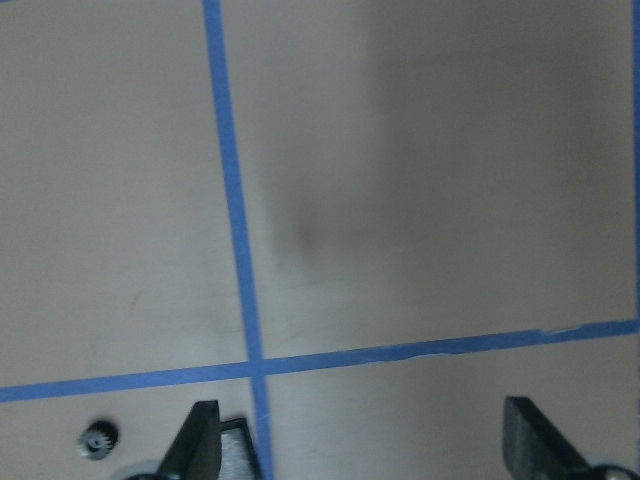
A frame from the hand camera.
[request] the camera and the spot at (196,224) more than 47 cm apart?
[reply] no
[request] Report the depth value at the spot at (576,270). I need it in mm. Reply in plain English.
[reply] In camera coordinates, the spot at (576,270) has a depth of 280 mm.
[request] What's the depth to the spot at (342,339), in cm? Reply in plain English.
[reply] In this image, the depth of the spot at (342,339) is roughly 28.8 cm.
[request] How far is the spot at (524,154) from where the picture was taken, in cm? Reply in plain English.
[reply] In this image, the depth of the spot at (524,154) is roughly 27.2 cm.
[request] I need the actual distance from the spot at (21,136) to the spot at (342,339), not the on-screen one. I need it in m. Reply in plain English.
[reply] The direct distance between the spot at (21,136) and the spot at (342,339) works out to 0.228 m.
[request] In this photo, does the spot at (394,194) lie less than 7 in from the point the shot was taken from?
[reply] no
